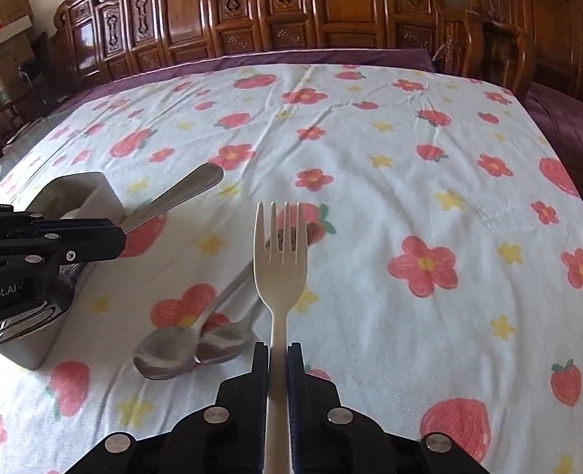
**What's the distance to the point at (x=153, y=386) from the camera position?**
Roughly 18.3 cm.

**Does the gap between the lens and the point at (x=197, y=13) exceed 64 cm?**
yes

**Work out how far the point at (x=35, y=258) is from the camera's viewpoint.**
The camera is 8.8 cm from the point at (x=35, y=258).

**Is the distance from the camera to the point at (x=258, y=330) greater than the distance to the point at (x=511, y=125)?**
no

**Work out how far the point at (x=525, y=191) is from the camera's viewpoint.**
About 27.3 cm from the camera.

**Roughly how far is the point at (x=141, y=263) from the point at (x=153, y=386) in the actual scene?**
roughly 11.8 cm

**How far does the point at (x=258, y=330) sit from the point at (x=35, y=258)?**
roughly 14.9 cm

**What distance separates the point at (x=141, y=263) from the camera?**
Maybe 26.2 cm.

